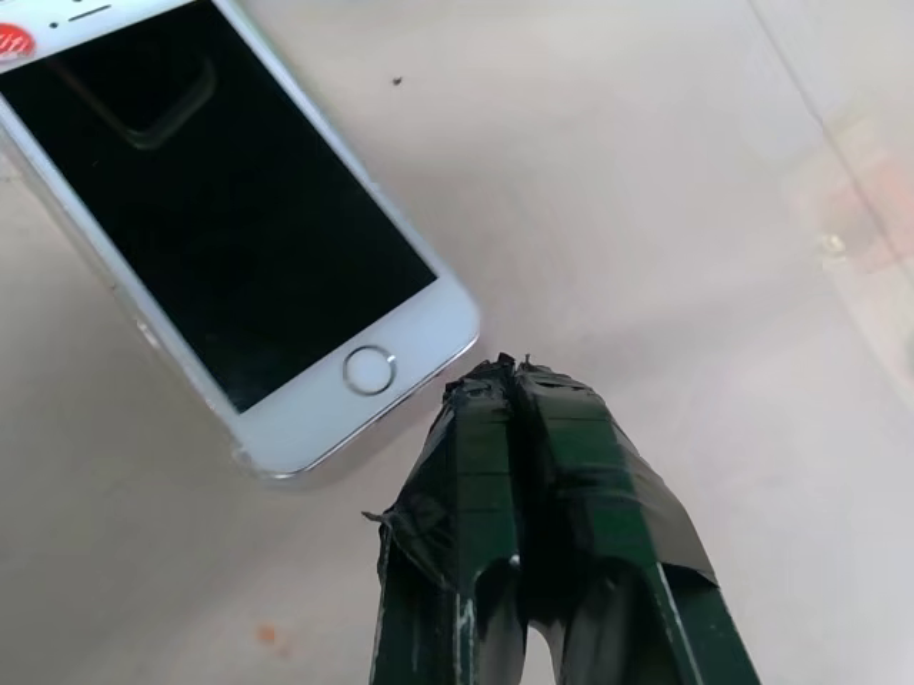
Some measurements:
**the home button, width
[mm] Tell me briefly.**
11 mm or so.

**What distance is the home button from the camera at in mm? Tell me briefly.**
About 117 mm from the camera.

